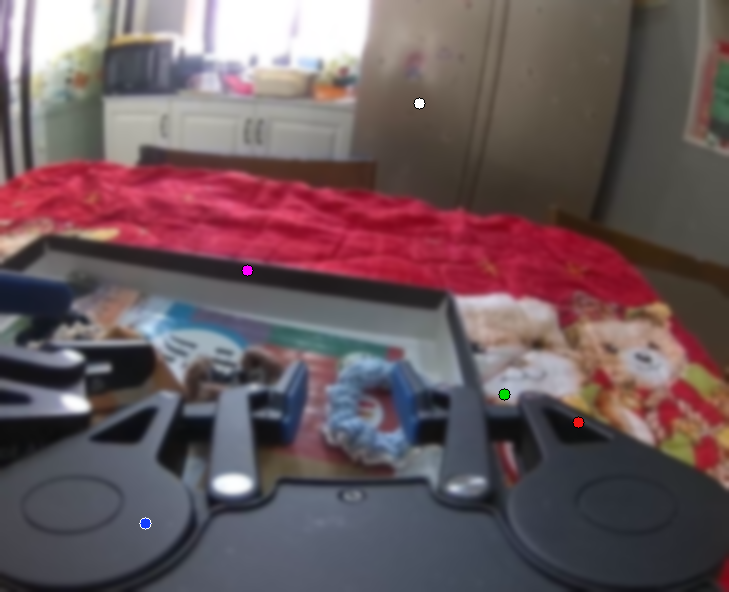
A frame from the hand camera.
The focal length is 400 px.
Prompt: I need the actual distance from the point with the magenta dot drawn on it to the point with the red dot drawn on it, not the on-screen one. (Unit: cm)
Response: Around 22.1cm

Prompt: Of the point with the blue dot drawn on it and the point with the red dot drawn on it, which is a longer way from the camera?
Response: The point with the red dot drawn on it

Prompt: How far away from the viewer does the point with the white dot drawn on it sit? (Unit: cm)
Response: Around 116.6cm

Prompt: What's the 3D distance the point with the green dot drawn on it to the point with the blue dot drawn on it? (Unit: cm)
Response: Around 22.5cm

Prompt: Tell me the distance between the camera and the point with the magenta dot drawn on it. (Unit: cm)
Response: Around 25.3cm

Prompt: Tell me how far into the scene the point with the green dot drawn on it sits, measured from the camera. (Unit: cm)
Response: Around 23.2cm

